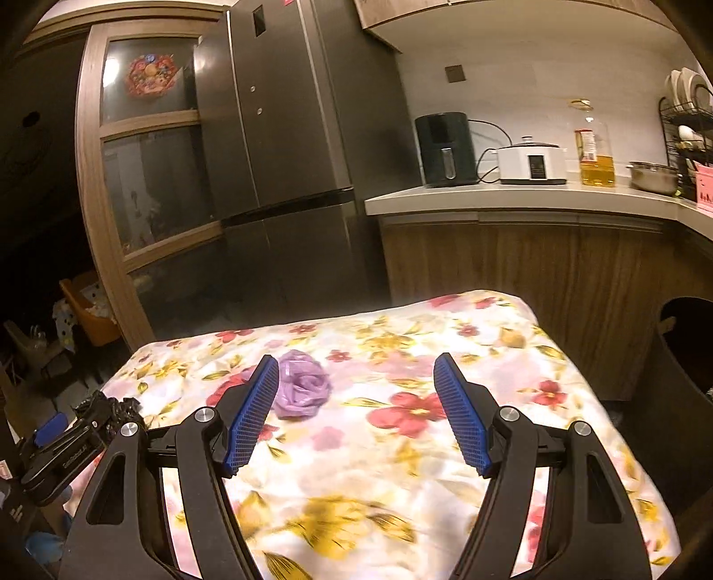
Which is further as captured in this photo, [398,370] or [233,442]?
[398,370]

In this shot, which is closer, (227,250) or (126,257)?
(126,257)

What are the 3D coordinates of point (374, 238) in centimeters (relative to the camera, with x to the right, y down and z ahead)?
(6.7, -17.6, 90.6)

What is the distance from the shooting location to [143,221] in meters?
0.909

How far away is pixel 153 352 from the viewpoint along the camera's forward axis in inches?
17.56

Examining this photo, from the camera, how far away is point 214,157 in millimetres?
998

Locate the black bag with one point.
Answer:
(111,410)

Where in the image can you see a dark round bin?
(686, 357)

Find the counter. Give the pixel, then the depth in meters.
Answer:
(512, 196), 0.601 meters

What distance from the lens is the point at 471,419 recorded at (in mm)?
73

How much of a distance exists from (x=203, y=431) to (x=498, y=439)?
86 millimetres

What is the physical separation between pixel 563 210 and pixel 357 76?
80.2 centimetres

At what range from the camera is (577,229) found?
0.539 meters

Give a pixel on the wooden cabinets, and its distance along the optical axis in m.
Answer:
(534,267), 0.651 m

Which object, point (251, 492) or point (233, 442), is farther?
point (251, 492)

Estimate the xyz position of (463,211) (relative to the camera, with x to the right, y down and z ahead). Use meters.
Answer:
(0.306, -0.227, 0.710)

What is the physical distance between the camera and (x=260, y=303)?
3.983 ft

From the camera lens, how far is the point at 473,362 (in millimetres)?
312

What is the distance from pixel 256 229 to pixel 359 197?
446 mm

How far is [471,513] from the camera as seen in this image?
0.434 ft
